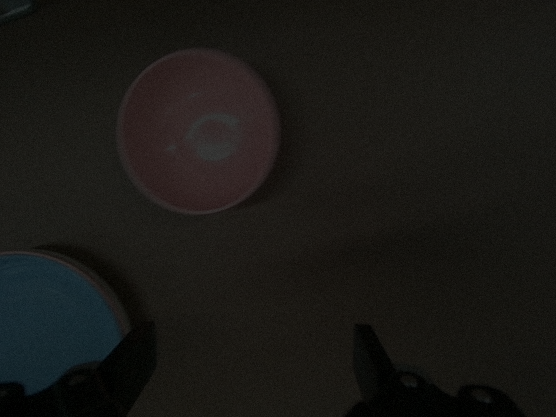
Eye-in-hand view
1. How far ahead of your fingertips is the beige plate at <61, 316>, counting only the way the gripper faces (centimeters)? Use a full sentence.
The along-axis distance from the fingertips to the beige plate at <61, 316> works out to 18.5 centimeters.
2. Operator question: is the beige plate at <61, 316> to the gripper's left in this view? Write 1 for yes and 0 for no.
1
